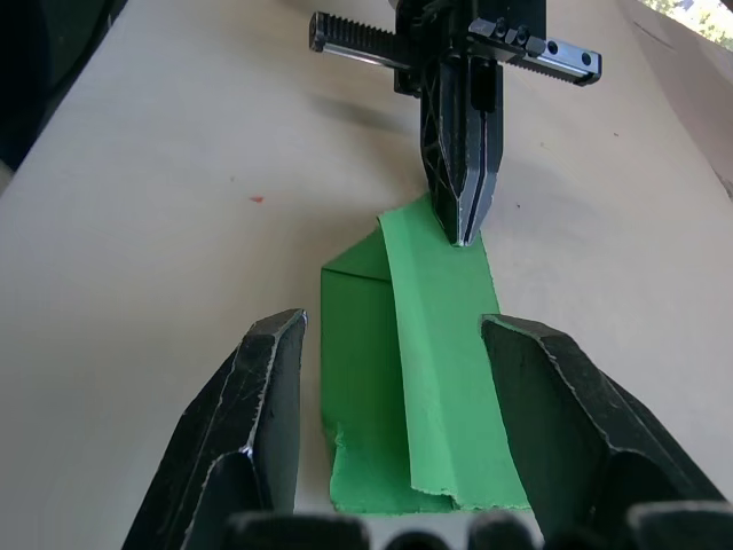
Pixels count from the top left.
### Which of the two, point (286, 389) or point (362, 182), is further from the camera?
point (362, 182)

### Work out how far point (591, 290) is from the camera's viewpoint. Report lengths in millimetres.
204

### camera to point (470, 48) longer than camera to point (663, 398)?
no

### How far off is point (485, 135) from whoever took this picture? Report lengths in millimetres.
166

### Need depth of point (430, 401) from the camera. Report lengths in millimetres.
131

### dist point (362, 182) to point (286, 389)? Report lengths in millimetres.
122

